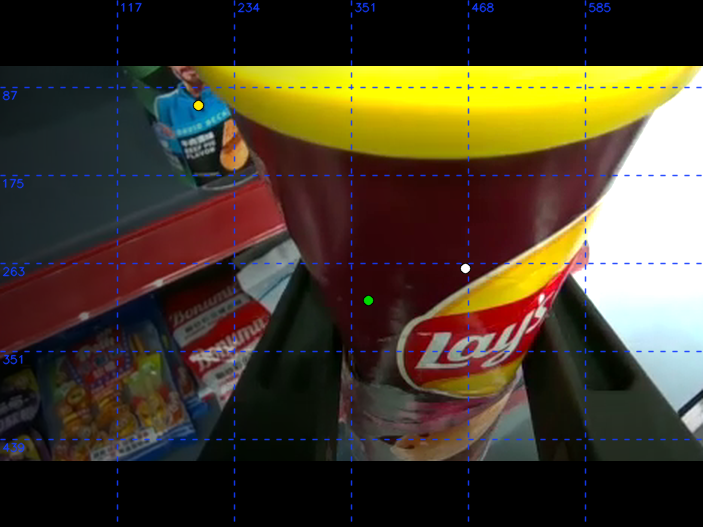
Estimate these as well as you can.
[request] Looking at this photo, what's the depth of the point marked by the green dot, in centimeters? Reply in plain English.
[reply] Around 6.8 cm.
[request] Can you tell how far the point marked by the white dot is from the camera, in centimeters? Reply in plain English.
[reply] Close to 5.8 cm.
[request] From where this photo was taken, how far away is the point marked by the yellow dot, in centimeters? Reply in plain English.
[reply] It's 28.0 cm away.
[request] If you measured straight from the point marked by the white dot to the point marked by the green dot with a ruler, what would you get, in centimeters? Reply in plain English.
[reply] It comes to 1.5 cm.
